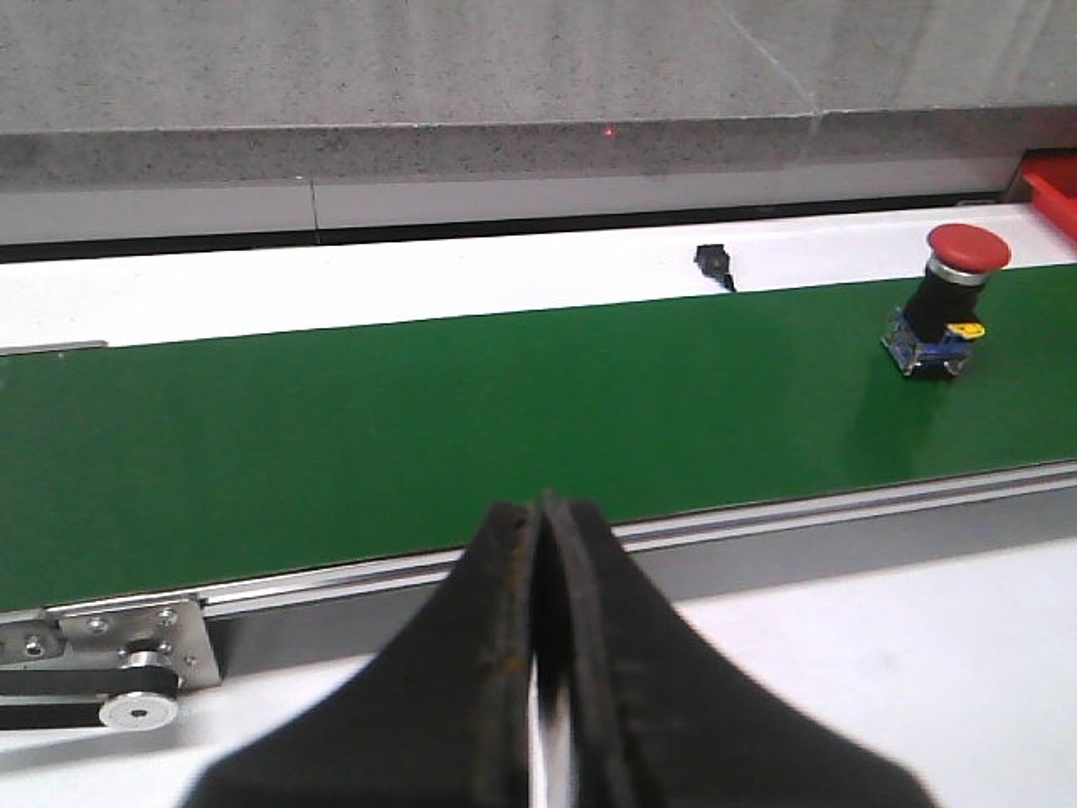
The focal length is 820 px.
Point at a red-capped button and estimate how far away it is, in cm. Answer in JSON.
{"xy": [966, 248], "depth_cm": 39.8}
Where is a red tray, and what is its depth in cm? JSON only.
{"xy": [1049, 172], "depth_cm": 71.3}
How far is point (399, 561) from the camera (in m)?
0.338
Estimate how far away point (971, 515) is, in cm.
45.7
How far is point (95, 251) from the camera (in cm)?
58.3
